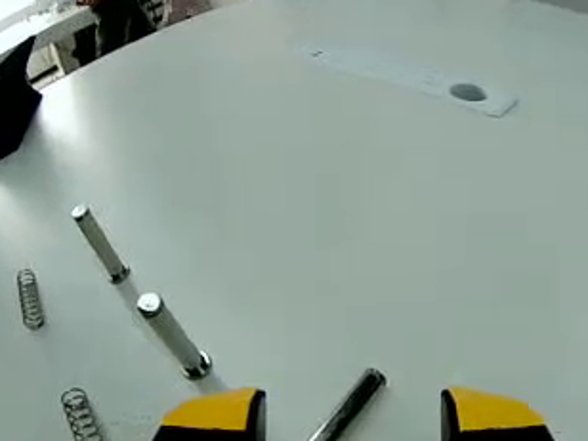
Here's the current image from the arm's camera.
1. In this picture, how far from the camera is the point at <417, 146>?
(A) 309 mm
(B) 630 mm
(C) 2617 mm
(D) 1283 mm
A
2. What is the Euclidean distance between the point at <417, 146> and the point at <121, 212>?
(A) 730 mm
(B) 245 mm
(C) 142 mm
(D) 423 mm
B
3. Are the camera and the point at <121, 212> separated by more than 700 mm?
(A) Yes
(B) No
B
